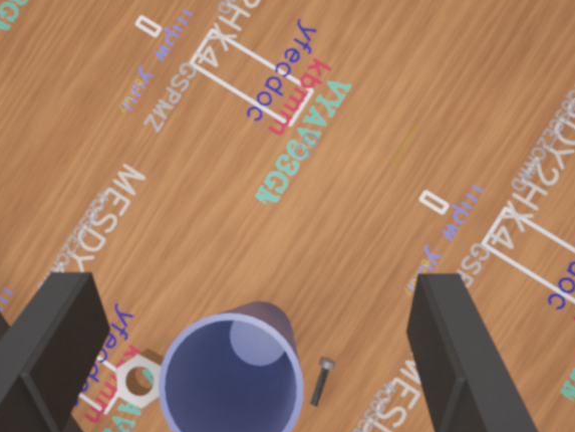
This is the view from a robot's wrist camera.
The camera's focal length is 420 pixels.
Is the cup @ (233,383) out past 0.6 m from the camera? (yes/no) No.
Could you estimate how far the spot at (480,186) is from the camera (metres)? 0.30 m.
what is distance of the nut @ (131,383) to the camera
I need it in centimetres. 30 cm.
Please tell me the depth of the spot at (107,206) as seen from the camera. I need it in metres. 0.32 m.
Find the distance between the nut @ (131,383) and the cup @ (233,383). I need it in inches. 3 in.
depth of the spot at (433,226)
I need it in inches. 12 in.
